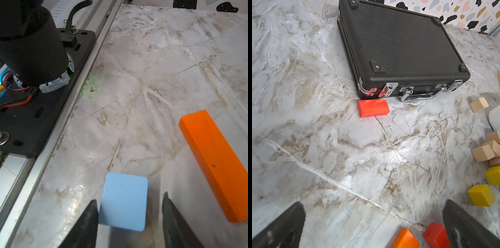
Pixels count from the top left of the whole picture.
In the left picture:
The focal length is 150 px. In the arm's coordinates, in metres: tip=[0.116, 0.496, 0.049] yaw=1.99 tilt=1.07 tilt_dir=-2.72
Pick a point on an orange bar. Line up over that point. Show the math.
Orange bar: pixel (222, 166)
Spot straight below the gripper: (131, 207)
Gap right in the picture ≈ 0.076 m
Gap up in the picture ≈ 0.030 m
Picture right, in the arm's axes = (cos(yaw), sin(yaw)) = (cos(1.99), sin(1.99)) = (-0.407, 0.913)
Picture up, in the arm's axes = (-sin(yaw), cos(yaw)) = (-0.913, -0.407)
Move = gap right * picture right + gap up * picture up = 0.076 * (-0.407, 0.913) + 0.030 * (-0.913, -0.407) = (-0.058, 0.057) m
Goal = tip + move = (0.116, 0.496) + (-0.058, 0.057) = (0.058, 0.553) m
Distance to move = sqrt((-0.058)^2 + 0.057^2) = 0.081 m
Lined up already (within 0.02 m)? 0.081 >= 0.02, so no
